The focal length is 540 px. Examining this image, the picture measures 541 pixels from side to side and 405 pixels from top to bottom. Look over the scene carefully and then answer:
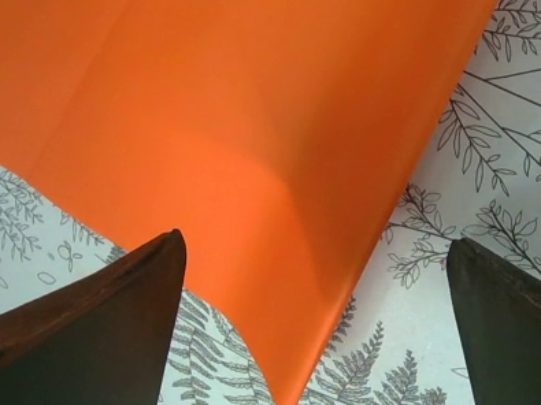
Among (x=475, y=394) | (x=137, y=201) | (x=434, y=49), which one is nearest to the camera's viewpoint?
(x=475, y=394)

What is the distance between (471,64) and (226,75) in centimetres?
7.7

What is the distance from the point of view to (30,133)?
0.228 metres

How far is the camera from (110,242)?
22.3 cm

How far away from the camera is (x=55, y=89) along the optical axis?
0.215 m

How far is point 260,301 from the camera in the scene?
190 millimetres

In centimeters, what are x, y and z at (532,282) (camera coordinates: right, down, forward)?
(5.3, 1.6, 10.4)

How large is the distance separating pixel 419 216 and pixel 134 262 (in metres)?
0.083

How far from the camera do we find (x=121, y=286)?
0.108 m

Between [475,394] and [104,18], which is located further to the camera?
[104,18]

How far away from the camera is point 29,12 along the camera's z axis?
8.33 inches

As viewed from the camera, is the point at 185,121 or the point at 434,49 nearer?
the point at 434,49

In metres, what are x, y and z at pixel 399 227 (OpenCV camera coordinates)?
(0.040, 0.008, 0.163)

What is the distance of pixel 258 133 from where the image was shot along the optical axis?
17.5cm

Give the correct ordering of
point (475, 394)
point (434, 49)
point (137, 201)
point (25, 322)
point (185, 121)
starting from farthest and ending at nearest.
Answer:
point (137, 201) > point (185, 121) > point (434, 49) > point (475, 394) > point (25, 322)

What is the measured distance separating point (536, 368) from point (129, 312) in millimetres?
77

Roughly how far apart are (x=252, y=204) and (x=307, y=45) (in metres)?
0.056

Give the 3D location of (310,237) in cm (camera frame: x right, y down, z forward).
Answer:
(1.3, 1.1, 17.4)

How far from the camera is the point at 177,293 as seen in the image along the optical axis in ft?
0.483

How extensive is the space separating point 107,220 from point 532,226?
0.512ft

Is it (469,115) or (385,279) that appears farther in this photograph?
(385,279)

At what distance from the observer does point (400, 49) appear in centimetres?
14.6

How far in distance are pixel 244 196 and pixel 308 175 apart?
0.026m
